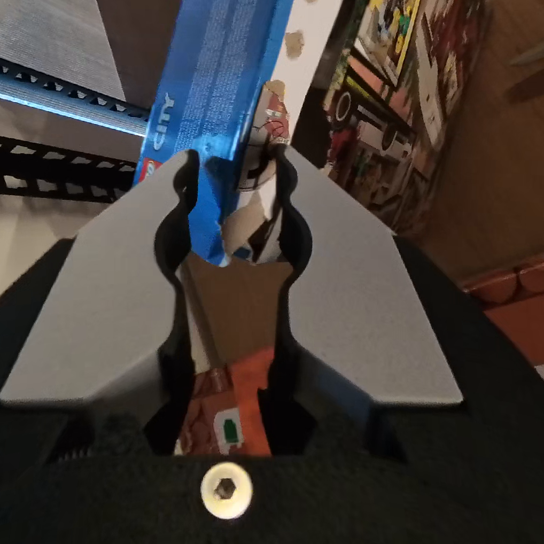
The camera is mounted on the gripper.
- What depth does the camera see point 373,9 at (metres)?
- The camera is 0.152 metres from point 373,9.
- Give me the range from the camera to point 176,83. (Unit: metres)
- 0.164 metres, roughly.
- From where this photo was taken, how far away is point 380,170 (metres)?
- Maybe 0.223 metres.
